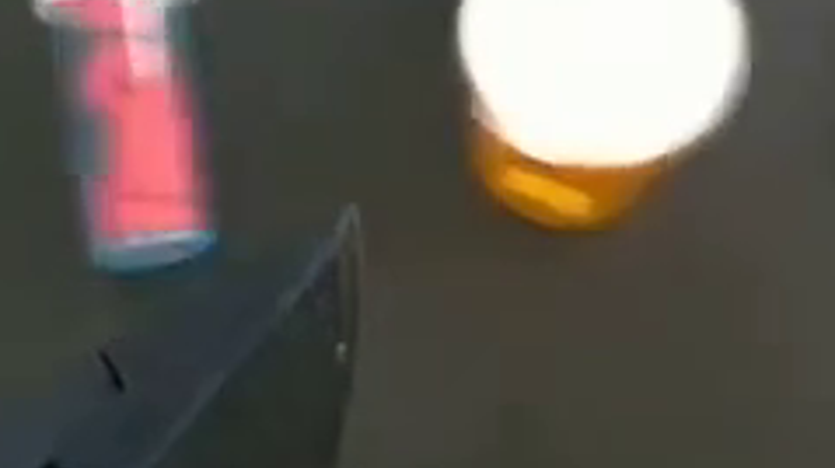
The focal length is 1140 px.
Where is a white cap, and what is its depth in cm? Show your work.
Position in the image: (606, 26)
Edge pixels: (469, 74), (742, 16)
Size in the image = √((742 − 469)² + (74 − 16)²) = 279 px
Actual size ≈ 4.8 cm
Distance = focal length × actual size / size in the image = 1140 × 4.8 / 279 = 19.6 cm
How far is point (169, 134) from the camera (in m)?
0.230
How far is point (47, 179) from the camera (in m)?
0.241
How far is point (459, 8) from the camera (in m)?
0.264
